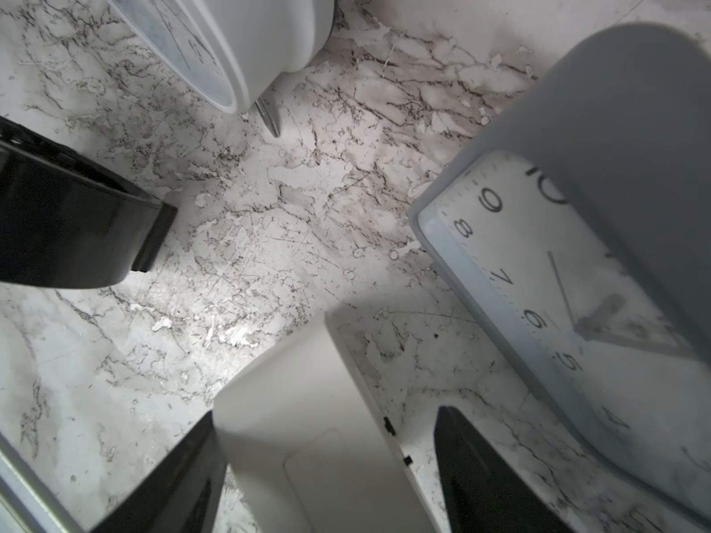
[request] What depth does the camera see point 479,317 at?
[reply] Roughly 0.17 meters
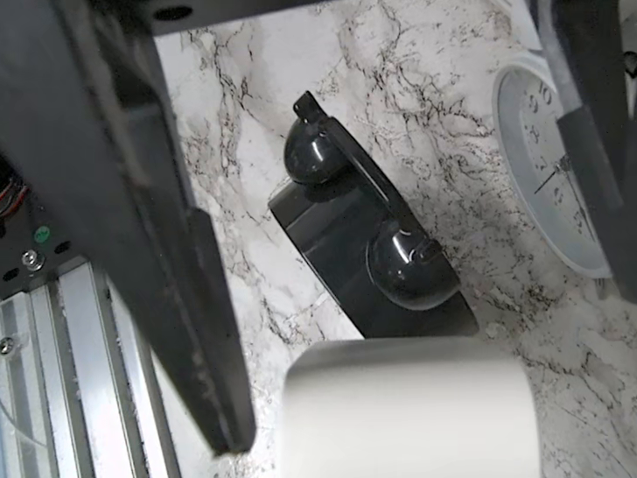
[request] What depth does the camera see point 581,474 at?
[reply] Roughly 0.27 meters
